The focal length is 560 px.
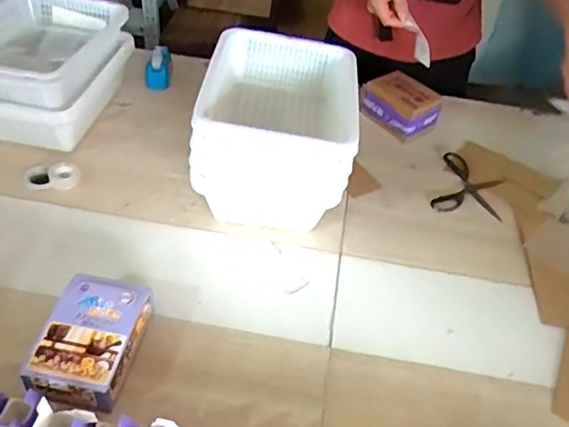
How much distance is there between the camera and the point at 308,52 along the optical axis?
3.709 feet

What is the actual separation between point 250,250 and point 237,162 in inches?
6.94

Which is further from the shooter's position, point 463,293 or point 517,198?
point 517,198

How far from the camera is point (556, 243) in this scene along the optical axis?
108.3cm

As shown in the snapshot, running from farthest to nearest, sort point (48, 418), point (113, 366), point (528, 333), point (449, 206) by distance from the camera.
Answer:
point (449, 206) > point (528, 333) > point (113, 366) > point (48, 418)

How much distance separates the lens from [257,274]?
0.98 meters

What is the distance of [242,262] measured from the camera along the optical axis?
1004 mm

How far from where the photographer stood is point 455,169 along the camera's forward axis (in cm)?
125.8

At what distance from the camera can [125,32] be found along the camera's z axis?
1.27m

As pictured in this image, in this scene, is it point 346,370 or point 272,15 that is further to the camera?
point 272,15

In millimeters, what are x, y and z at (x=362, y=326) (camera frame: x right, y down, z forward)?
(127, 184, 914)

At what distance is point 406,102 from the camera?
128.5 centimetres

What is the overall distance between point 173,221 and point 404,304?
448mm

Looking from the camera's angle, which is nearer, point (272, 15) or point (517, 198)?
point (517, 198)

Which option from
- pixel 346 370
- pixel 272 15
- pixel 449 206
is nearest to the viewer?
pixel 346 370

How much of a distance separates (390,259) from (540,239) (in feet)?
1.00

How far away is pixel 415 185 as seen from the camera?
46.82 inches

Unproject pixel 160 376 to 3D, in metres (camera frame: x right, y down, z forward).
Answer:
(-0.182, 0.239, 0.827)

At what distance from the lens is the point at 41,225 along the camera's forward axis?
1018 millimetres

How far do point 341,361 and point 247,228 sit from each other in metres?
0.32

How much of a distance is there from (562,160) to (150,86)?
1.04 meters

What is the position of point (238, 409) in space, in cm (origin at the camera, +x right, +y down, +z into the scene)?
(-6.5, 27.4, 78.6)

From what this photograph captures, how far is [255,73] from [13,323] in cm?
64.0
